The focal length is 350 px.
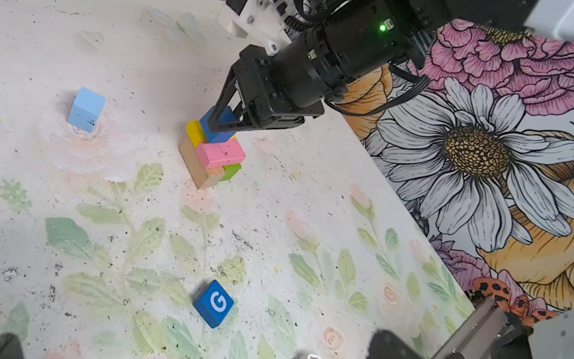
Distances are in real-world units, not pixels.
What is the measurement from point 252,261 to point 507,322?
1.763 ft

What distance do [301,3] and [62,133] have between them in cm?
27.5

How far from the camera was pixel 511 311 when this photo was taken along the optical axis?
76.0cm

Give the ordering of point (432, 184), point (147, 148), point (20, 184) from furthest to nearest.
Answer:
point (432, 184), point (147, 148), point (20, 184)

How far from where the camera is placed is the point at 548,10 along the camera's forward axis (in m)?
0.256

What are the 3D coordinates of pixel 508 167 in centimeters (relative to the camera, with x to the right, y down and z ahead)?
(36.4, -2.4, 72.9)

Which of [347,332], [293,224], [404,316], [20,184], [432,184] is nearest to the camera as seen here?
[20,184]

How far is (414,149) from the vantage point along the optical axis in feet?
2.667

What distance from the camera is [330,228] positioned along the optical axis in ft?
1.851

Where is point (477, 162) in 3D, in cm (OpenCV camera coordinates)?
(32.9, -3.3, 75.4)

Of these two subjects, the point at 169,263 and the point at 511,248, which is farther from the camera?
the point at 511,248

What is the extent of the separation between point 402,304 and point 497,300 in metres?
0.279

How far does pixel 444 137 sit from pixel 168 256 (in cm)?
60.9

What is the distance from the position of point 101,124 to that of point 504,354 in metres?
0.494

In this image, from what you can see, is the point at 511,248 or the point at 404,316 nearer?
the point at 404,316

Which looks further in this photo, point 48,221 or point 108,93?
point 108,93

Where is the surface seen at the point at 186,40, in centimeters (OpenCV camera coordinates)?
(-17.5, -22.7, 58.4)

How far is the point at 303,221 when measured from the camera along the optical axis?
0.532 meters

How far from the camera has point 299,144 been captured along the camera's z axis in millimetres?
636

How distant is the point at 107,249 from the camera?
0.315 meters

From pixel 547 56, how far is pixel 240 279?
0.603m

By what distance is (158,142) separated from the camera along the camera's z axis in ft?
1.395

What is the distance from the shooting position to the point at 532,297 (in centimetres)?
73.8
